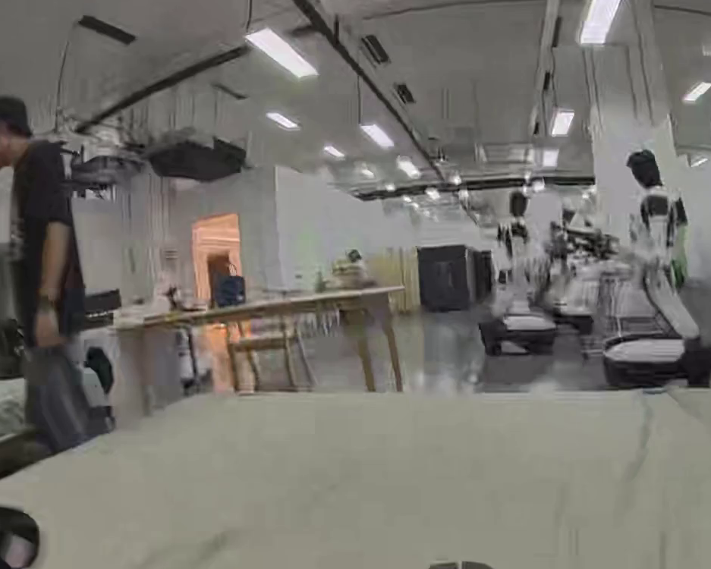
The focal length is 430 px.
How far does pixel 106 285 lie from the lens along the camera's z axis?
7350mm

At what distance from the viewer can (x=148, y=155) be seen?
6.715m

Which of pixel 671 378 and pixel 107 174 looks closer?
pixel 671 378

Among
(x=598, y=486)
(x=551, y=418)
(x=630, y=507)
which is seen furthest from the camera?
(x=551, y=418)

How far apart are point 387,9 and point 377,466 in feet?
23.446

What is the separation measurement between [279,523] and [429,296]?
8184 millimetres

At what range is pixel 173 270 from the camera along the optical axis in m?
8.127

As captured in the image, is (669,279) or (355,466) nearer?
(355,466)

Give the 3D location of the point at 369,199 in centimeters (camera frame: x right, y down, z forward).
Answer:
(24.0, -179.4, 908.4)

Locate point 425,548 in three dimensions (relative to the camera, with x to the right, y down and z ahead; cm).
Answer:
(7.4, 31.9, 45.0)

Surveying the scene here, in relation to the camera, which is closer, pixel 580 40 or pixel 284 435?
pixel 284 435

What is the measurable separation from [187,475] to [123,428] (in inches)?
24.09

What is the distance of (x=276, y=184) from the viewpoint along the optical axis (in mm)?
7607

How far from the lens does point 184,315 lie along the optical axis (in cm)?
242.1

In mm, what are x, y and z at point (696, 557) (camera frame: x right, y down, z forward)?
(371, 292, 300)

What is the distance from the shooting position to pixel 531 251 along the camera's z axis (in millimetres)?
3719

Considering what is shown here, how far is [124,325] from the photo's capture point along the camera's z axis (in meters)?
2.587

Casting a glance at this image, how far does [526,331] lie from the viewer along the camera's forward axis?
3.660 m

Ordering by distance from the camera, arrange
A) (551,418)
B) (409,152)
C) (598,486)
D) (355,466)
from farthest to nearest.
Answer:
(409,152) → (551,418) → (355,466) → (598,486)

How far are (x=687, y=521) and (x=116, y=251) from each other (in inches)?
350.11

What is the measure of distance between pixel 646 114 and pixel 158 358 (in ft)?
21.168

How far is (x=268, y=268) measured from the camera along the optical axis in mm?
7663

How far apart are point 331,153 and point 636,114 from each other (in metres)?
5.910
